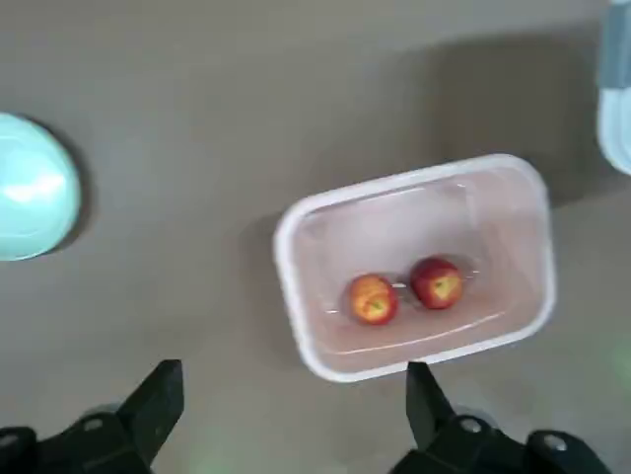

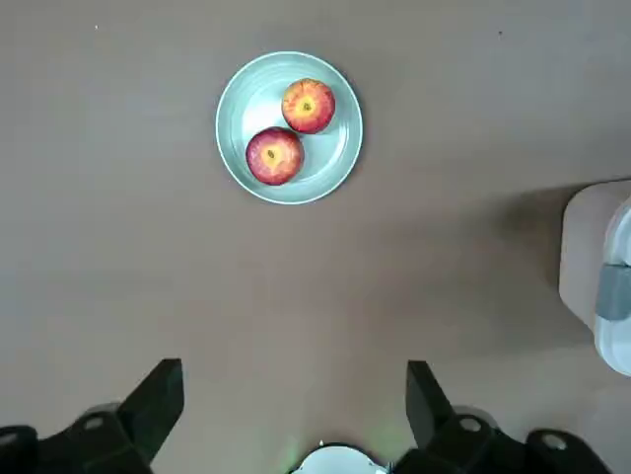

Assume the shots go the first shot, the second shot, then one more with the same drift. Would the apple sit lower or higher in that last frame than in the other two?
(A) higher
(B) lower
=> (A) higher
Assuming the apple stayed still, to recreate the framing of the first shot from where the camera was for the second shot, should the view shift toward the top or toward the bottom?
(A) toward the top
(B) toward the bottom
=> (A) toward the top
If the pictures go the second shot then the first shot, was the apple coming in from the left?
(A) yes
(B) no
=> (A) yes
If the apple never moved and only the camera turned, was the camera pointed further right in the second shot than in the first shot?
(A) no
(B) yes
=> (B) yes
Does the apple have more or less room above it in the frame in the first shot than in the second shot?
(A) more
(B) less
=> (A) more
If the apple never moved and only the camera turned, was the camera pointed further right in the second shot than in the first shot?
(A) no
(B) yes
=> (B) yes
